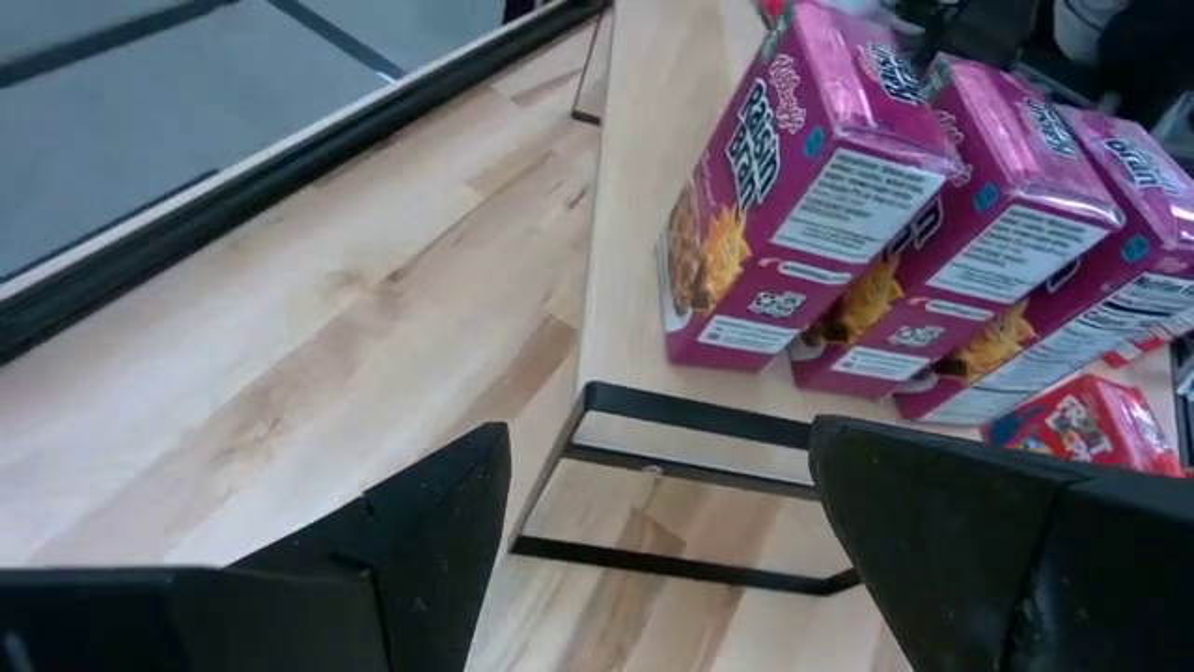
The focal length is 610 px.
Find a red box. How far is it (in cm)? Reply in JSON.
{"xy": [1088, 422], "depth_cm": 37.7}
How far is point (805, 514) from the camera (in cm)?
41.2
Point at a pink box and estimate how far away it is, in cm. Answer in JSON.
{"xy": [1021, 213], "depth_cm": 17.8}
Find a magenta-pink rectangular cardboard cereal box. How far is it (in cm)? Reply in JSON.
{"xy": [1122, 288], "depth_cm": 19.0}
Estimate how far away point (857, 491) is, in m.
0.089
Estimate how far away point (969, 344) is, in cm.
24.1
